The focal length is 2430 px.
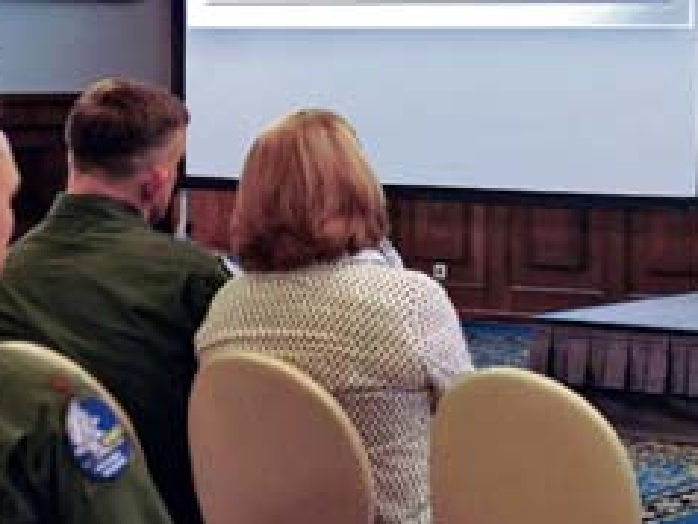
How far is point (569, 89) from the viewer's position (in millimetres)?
7808

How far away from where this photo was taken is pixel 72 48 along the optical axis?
11853 mm

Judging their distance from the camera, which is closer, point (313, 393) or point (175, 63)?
point (313, 393)

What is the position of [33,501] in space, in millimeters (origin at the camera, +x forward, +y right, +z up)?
(2239, -291, -222)

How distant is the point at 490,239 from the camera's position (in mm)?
10081

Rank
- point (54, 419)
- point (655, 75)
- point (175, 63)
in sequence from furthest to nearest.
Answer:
point (175, 63)
point (655, 75)
point (54, 419)

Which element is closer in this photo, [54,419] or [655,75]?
[54,419]

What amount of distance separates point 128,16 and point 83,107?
8.89 metres

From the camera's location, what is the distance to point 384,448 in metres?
3.16

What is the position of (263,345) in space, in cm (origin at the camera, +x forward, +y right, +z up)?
(319, -11, -11)

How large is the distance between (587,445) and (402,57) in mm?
5454

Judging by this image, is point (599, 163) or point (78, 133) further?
point (599, 163)

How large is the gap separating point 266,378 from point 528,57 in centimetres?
502

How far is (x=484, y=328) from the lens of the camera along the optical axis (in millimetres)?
9780

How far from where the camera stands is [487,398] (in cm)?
287

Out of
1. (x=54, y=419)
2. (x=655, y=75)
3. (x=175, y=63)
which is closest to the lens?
(x=54, y=419)

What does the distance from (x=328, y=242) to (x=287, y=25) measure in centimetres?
525

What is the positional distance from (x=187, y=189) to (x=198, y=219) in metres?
1.25

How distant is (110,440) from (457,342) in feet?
3.45

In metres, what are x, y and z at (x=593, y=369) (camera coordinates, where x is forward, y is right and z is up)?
(7.26, 0.73, -0.32)

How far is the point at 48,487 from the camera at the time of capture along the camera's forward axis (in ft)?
7.33

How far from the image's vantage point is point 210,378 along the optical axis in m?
3.05

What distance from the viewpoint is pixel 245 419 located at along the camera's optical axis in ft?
9.96
